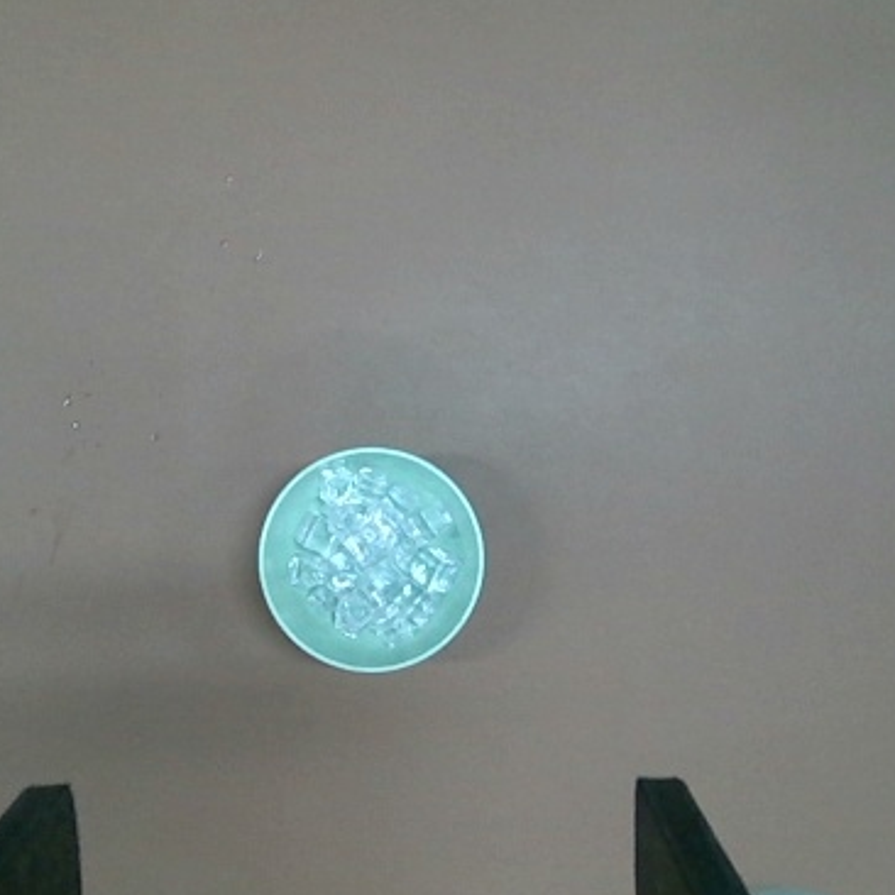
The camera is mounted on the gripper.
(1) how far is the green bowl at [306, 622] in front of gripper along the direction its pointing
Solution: 41.5 cm
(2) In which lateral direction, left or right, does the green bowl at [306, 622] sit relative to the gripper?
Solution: left
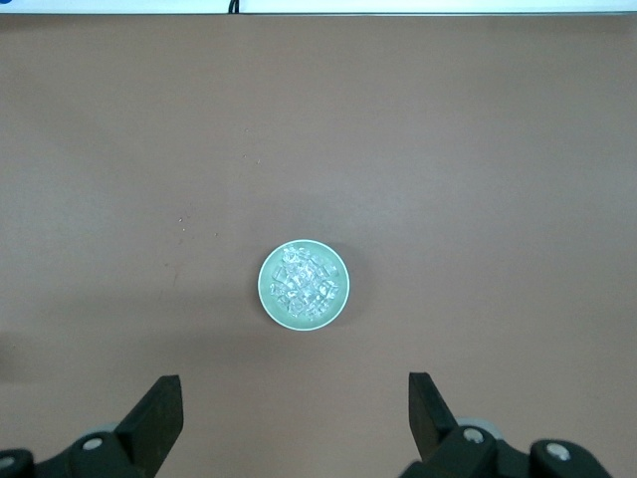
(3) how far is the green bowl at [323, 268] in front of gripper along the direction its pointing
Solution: 43.4 cm
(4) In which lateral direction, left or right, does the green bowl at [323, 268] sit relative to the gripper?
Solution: right
